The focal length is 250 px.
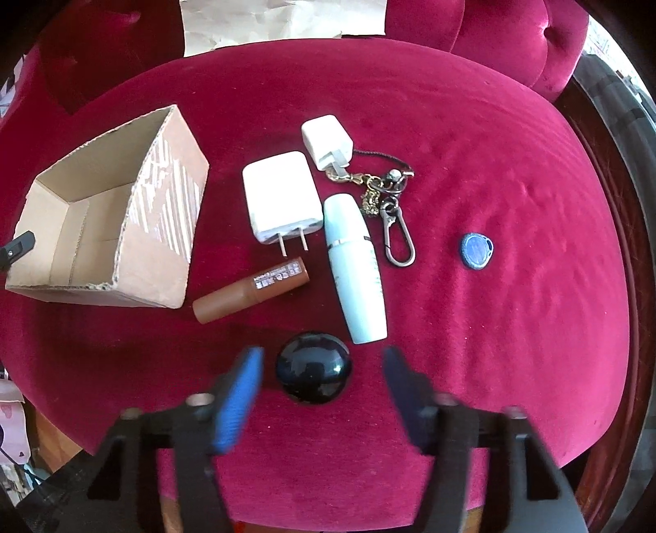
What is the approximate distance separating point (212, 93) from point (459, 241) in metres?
0.281

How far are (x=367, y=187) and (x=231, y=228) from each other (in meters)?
0.097

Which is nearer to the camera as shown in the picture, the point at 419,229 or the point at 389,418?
the point at 389,418

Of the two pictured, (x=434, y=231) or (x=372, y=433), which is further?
(x=434, y=231)

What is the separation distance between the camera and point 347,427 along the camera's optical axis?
0.453ft

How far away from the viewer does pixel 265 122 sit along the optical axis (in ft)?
0.591

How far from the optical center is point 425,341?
0.488 ft

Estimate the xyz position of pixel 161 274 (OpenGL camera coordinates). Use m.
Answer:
(-0.089, 0.005, -0.118)

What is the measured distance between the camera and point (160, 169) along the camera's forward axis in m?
0.103

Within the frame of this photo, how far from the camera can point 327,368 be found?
10.9 cm

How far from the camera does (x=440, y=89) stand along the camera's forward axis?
190mm

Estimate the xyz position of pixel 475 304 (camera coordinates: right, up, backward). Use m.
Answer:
(0.107, -0.014, -0.153)

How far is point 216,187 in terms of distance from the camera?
16.7 cm

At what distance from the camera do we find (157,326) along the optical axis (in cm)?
14.8

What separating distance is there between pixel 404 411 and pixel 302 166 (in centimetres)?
14.3

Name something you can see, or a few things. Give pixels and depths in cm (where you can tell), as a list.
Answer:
- brown tube (250, 295): 14.0 cm
- blue tag (475, 250): 15.6 cm
- small charger (326, 142): 14.9 cm
- big charger (281, 197): 14.1 cm
- keyring (386, 204)
- pale bottle (356, 271): 13.4 cm

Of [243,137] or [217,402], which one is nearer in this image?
[217,402]

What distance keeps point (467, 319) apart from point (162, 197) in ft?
0.668
